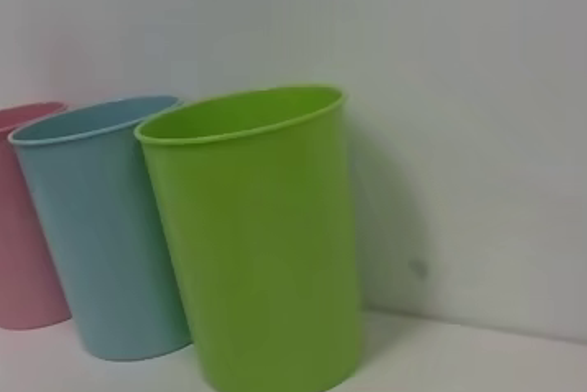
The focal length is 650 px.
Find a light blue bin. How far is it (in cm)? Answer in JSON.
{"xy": [91, 190], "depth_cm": 55.2}
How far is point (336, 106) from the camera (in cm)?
45.7
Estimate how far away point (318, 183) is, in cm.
46.1
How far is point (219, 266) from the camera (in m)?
0.487
